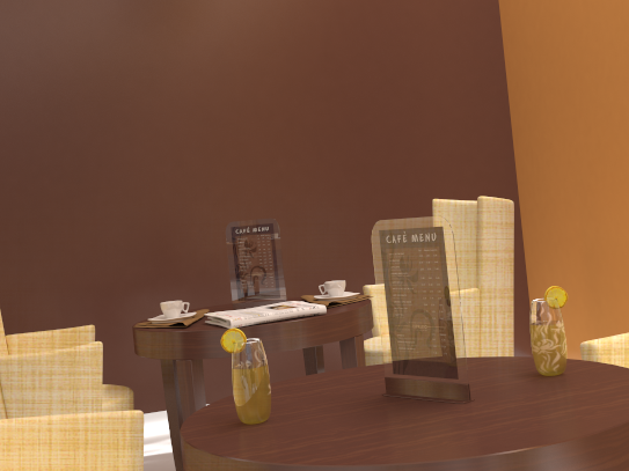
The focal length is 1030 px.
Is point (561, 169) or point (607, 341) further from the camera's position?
point (561, 169)

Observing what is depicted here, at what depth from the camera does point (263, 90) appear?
5250 millimetres

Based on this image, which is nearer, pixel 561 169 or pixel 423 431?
pixel 423 431

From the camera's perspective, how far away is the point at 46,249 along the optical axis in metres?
4.98

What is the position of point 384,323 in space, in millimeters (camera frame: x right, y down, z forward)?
(134, 169, 1990)

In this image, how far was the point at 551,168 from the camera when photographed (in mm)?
5027

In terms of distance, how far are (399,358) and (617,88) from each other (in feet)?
8.75

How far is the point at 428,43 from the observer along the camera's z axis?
5414mm

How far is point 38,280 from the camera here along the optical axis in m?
4.97

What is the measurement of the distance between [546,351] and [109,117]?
138 inches

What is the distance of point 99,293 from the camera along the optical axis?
16.6ft

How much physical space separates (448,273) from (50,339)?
2.41 metres

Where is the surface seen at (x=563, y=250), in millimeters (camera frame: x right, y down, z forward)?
(1216, 73, 5002)

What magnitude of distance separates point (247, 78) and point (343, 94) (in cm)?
51

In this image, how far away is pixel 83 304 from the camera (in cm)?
503

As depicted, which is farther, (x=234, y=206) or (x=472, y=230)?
(x=234, y=206)

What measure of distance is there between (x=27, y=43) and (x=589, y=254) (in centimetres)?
285

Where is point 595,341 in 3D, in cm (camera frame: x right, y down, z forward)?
(65, 24, 236)

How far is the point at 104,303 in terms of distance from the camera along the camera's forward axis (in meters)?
5.06

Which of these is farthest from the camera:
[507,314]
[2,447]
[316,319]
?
[507,314]

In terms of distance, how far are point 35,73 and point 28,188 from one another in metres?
0.56

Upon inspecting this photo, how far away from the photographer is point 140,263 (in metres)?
5.11

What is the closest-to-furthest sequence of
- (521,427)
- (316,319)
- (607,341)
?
(521,427)
(607,341)
(316,319)
